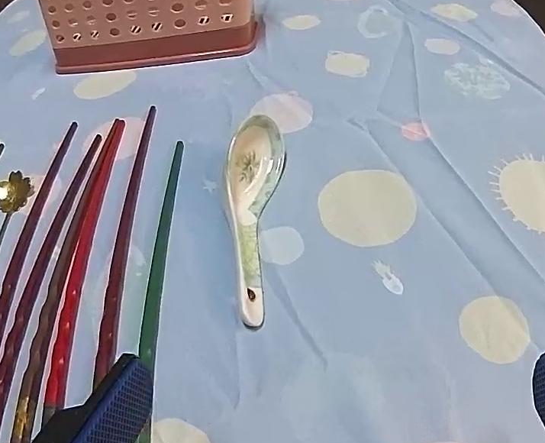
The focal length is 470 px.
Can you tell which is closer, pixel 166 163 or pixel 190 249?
pixel 190 249

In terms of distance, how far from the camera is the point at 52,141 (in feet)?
1.015

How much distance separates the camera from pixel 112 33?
35.4 centimetres

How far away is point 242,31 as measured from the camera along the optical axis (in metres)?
0.358

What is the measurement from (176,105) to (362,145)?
134 millimetres

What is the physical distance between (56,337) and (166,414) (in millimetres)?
68

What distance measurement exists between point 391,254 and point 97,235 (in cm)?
15.4

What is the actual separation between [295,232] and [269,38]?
214 mm

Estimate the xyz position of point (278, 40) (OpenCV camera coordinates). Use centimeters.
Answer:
(0.2, -15.0, 37.5)

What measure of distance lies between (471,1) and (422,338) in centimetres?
39.3

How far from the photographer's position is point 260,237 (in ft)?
0.772

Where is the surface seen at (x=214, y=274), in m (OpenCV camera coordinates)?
(-0.028, 0.025, 0.222)

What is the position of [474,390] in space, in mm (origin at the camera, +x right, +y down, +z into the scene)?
(80, 69, 170)

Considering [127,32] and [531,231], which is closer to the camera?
[531,231]

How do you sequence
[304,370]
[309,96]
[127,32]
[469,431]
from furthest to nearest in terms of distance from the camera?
[127,32] > [309,96] > [304,370] > [469,431]

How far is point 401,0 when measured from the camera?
1.396 ft

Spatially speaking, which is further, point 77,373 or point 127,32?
point 127,32

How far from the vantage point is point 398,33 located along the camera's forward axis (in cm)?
37.4

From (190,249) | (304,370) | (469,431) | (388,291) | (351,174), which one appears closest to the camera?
(469,431)

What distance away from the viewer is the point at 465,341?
185 mm

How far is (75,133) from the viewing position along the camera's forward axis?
0.313 meters

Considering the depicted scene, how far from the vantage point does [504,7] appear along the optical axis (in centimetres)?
41.9

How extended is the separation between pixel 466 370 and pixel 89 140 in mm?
268
